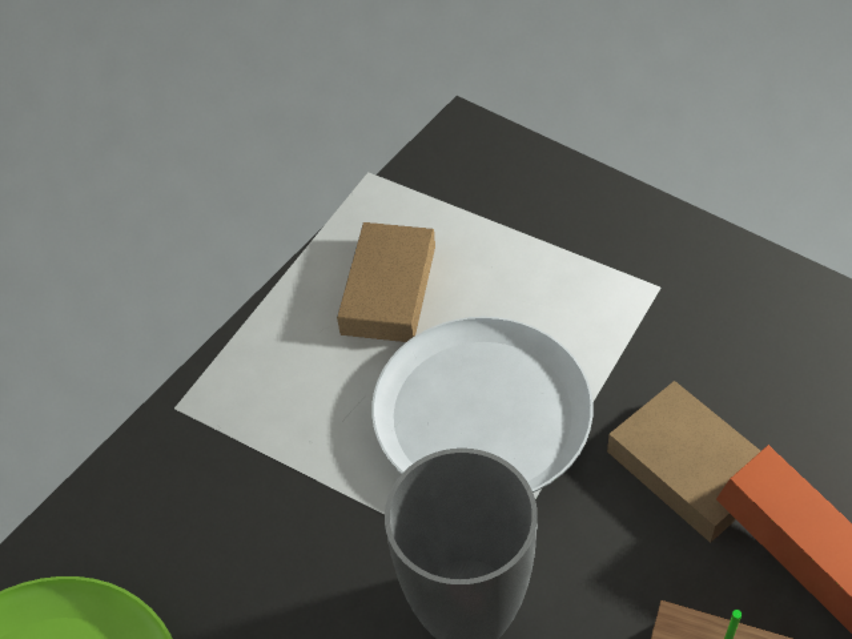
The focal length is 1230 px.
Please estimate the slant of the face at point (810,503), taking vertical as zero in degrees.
81
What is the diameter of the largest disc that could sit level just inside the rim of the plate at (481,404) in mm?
170
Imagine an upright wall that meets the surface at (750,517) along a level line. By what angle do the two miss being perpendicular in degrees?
90
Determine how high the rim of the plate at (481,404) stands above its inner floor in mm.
14
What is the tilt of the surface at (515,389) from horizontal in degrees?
0
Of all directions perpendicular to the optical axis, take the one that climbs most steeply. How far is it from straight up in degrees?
53
